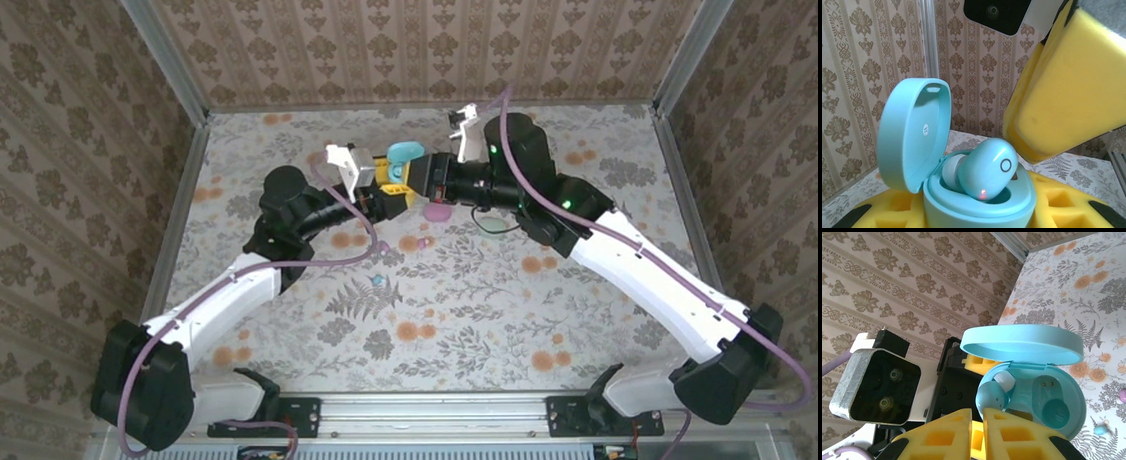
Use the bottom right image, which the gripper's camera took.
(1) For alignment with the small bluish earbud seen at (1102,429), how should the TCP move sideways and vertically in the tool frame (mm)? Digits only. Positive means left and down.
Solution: (-232, 208)
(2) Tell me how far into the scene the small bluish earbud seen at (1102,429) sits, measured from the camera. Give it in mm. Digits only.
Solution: 334
